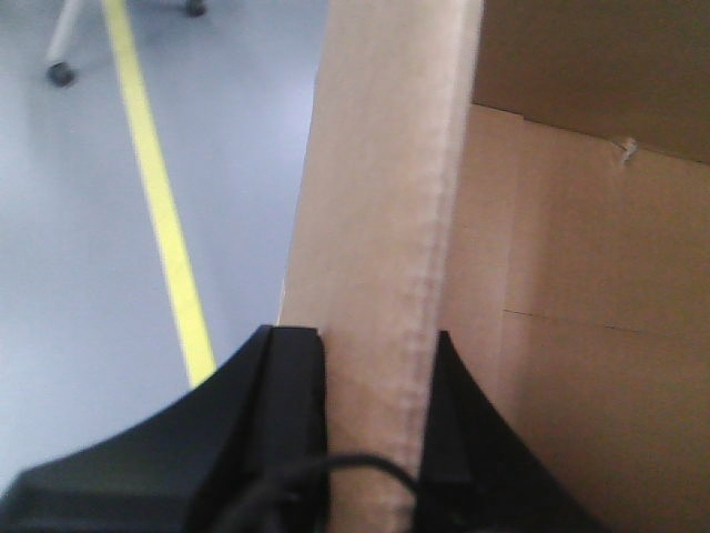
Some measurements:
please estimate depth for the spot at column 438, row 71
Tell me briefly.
Approximately 3.7 inches.
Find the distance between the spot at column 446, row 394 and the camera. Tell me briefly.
3.6 inches or so.
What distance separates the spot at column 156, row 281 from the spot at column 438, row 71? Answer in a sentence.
That's roughly 53.7 inches.
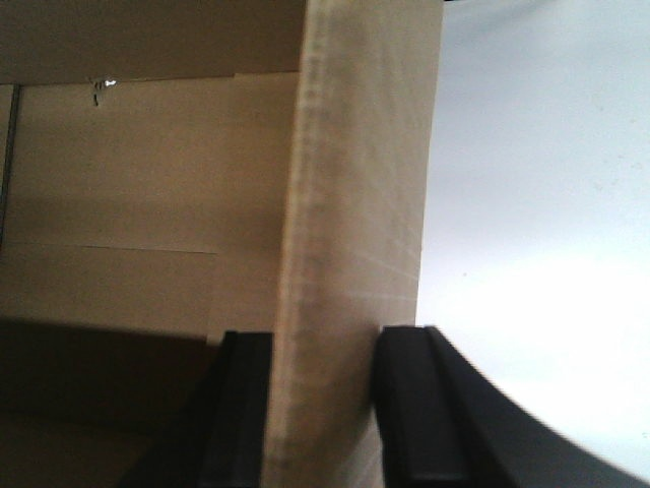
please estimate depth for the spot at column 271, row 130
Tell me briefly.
Approximately 14.5 inches.
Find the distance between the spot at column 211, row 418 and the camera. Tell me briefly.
3.1 inches or so.
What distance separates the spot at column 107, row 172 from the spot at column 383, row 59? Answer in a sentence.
That's roughly 14.2 inches.
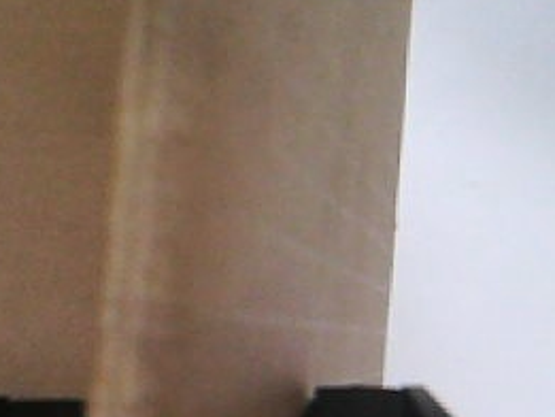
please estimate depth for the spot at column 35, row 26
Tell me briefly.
Approximately 13.6 inches.
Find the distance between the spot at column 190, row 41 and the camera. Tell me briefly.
2.7 inches or so.
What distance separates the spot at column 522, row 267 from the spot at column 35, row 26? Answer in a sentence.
That's roughly 8.2 inches.
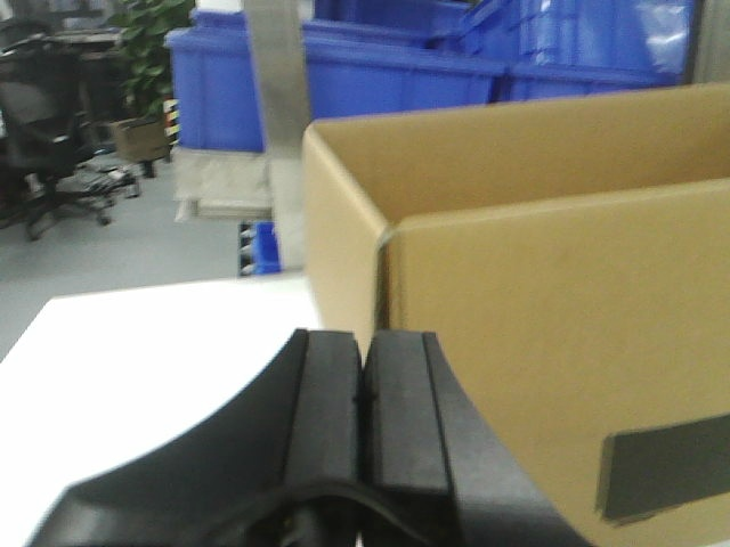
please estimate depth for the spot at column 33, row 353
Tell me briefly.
Approximately 25.0 inches.
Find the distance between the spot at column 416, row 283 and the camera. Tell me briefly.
9.4 inches or so.
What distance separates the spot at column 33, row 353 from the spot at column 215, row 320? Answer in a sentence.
That's roughly 7.8 inches.
